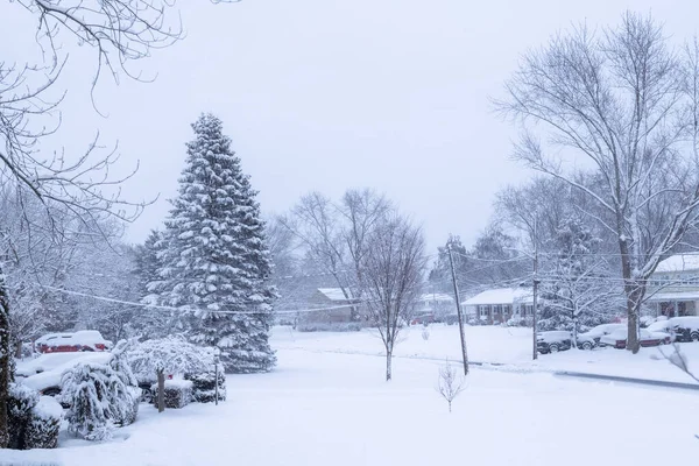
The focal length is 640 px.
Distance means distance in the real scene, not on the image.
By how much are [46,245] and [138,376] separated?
4.17 m

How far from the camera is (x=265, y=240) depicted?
32.6 meters

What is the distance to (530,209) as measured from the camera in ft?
185

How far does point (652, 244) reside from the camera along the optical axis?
3694 centimetres

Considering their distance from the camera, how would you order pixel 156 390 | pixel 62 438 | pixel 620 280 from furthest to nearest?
1. pixel 620 280
2. pixel 156 390
3. pixel 62 438

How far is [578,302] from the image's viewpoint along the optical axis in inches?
1506

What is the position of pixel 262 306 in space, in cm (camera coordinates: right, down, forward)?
(-418, 357, 3098)

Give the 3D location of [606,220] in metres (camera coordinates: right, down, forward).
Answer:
(20.86, -0.99, 52.19)

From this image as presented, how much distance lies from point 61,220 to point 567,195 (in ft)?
174

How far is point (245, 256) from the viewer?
31.6 m

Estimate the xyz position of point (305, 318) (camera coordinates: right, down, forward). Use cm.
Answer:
(-450, 881, 6612)

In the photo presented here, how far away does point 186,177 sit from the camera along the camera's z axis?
3127 centimetres

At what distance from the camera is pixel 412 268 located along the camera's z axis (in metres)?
27.5

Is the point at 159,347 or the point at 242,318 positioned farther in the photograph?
the point at 242,318

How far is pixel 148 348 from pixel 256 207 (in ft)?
54.7

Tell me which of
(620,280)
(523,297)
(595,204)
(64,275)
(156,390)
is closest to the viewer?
(156,390)

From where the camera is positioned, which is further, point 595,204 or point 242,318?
point 595,204

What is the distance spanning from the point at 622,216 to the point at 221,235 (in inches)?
757

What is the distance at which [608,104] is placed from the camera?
2978 cm

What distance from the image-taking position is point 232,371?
97.1ft

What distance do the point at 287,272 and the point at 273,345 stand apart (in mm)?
16748

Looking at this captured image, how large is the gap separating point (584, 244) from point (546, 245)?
11786 millimetres

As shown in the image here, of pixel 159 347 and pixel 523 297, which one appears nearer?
pixel 159 347
